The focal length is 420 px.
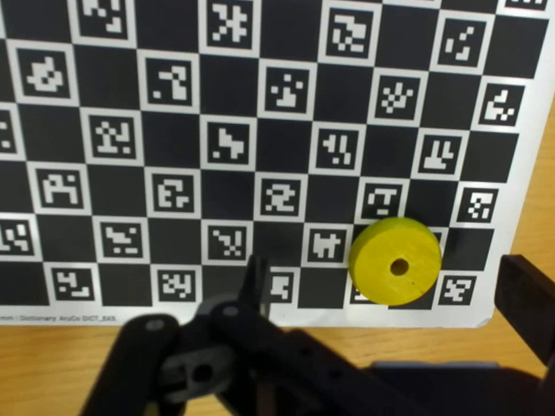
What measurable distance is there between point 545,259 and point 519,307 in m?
0.067

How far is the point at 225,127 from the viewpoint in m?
0.153

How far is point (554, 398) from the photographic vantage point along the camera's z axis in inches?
2.84

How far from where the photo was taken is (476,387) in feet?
0.284

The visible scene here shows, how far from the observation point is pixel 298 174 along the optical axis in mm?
160

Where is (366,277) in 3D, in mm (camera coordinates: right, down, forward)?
(36, 27, 166)

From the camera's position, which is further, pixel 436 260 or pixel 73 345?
pixel 73 345

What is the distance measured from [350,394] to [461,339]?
0.486ft

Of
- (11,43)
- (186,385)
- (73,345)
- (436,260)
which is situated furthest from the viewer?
(73,345)

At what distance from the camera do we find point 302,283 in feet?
0.583

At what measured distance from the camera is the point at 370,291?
0.553 ft

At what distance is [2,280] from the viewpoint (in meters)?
0.172

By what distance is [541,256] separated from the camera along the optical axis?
0.188 metres

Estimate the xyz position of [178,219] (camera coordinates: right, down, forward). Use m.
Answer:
(-0.038, 0.005, 0.166)

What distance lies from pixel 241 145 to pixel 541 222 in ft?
0.451

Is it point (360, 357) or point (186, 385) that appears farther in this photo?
point (360, 357)

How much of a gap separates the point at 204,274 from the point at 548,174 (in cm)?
15.2

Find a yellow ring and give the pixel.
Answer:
[396,262]
